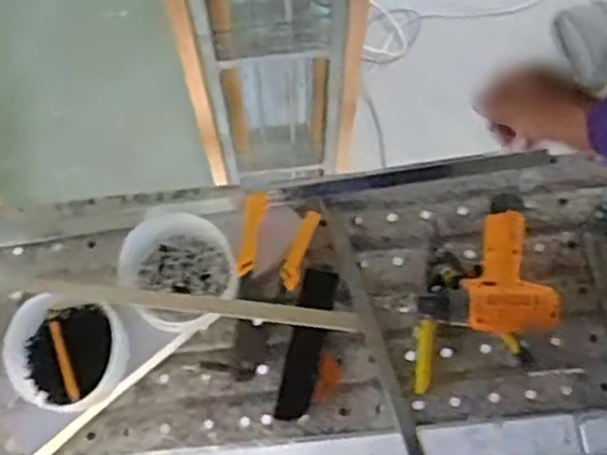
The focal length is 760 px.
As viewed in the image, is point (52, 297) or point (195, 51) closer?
point (52, 297)

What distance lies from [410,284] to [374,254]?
6.9 cm

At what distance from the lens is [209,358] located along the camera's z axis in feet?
3.48

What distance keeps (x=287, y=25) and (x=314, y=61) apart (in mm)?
105

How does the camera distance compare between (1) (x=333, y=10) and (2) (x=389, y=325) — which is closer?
(2) (x=389, y=325)

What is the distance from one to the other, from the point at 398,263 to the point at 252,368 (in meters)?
0.26

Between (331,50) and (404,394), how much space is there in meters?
0.92

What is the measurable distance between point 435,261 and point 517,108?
426 mm

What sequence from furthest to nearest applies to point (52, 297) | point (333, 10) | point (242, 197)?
point (333, 10)
point (242, 197)
point (52, 297)

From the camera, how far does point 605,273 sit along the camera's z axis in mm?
1084

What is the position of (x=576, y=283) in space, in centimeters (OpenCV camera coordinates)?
(38.7, 7.9, 108.5)

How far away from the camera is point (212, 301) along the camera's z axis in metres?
0.94

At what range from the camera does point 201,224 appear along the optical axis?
1.03 meters

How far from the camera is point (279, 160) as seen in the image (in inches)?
93.33

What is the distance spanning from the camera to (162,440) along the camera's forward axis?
40.36 inches

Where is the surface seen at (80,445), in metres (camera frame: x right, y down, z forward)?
(-0.302, 0.296, 1.023)

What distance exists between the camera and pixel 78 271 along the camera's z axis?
1098 millimetres

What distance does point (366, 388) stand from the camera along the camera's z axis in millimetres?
1041

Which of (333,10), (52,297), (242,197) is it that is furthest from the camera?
(333,10)

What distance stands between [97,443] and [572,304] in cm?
68.7

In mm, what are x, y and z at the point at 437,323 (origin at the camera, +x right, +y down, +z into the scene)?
(188, 135, 1070)

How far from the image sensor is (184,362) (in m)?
1.05
